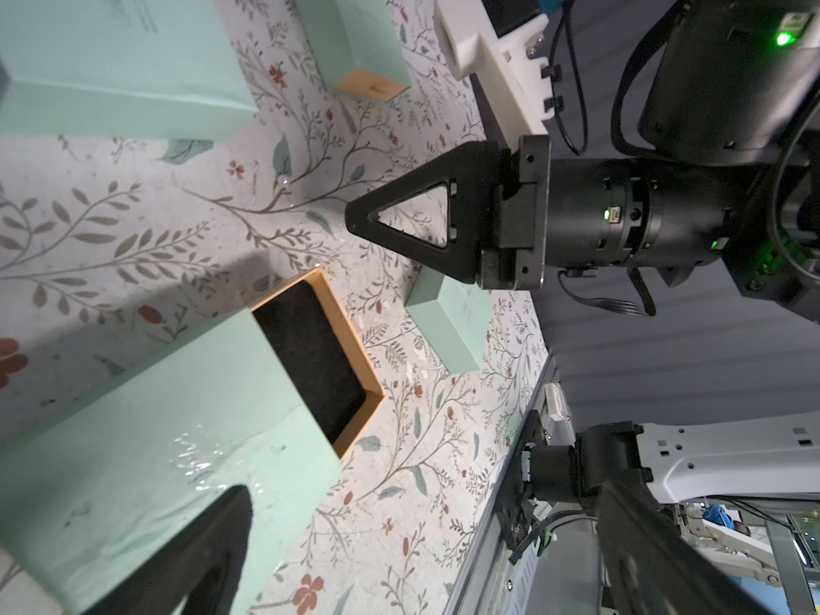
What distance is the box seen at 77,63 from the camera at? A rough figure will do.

12 cm

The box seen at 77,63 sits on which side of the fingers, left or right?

Left

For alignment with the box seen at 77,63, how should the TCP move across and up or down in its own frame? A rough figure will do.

Left: 12 cm, then up: 10 cm

